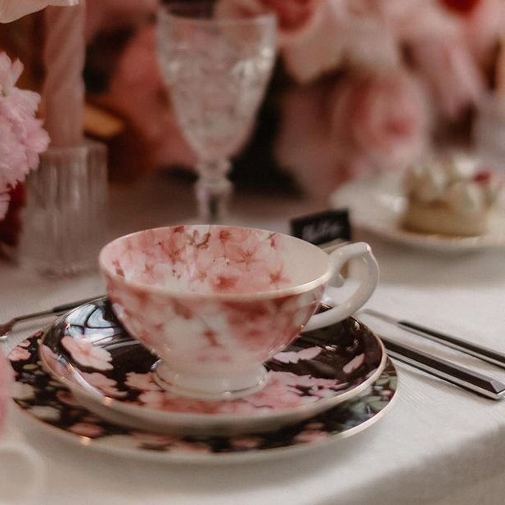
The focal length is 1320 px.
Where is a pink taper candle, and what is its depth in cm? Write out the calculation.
Pixel: (64, 73)
Endpoints: (62, 145), (65, 7)
Size in pixels = √((65 - 62)² + (145 - 7)²) = 138 px
Real size ≈ 8.6 cm
Depth = focal length · real size / size in pixels = 1320 · 8.6 / 138 = 82.3 cm
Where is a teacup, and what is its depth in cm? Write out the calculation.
Pixel: (224, 299)
Endpoints: (114, 308), (374, 286)
Size in pixels = √((374 - 114)² + (308 - 286)²) = 261 px
Real size ≈ 12.3 cm
Depth = focal length · real size / size in pixels = 1320 · 12.3 / 261 = 62.2 cm
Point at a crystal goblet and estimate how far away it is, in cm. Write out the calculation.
Pixel: (214, 87)
Endpoints: (213, 3), (218, 221)
Size in pixels = √((218 - 213)² + (221 - 3)²) = 218 px
Real size ≈ 14.9 cm
Depth = focal length · real size / size in pixels = 1320 · 14.9 / 218 = 90.2 cm
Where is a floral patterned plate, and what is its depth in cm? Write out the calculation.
Pixel: (182, 447)
Endpoints: (15, 401), (376, 421)
Size in pixels = √((376 - 15)² + (421 - 401)²) = 362 px
Real size ≈ 16.0 cm
Depth = focal length · real size / size in pixels = 1320 · 16.0 / 362 = 58.3 cm
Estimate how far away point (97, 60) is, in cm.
99.0
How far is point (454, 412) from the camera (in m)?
0.636
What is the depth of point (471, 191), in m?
0.891
